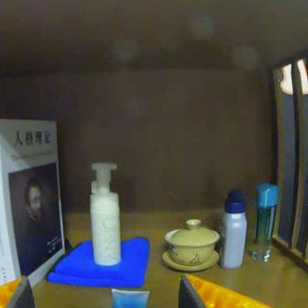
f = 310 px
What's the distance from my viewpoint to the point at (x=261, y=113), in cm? 53.7 centimetres
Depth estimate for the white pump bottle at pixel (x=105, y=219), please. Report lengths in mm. 432 millimetres
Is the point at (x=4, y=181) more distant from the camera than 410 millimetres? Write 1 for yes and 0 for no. 0
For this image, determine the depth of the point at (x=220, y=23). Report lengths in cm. 28.5 centimetres
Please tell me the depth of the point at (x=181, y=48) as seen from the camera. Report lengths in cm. 38.2 centimetres
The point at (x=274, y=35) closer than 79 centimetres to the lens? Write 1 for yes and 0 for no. 1
